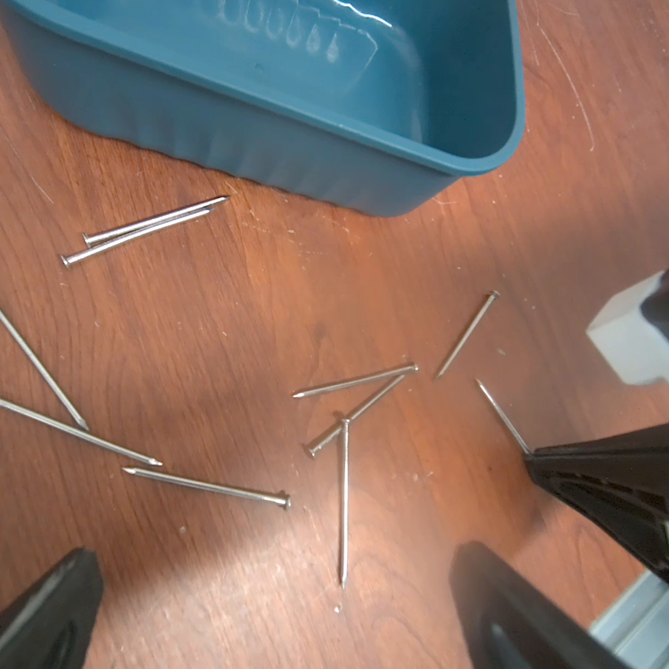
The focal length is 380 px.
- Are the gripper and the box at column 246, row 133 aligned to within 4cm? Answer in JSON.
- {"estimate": false}
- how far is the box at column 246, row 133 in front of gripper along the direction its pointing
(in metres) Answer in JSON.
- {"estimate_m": 0.117}
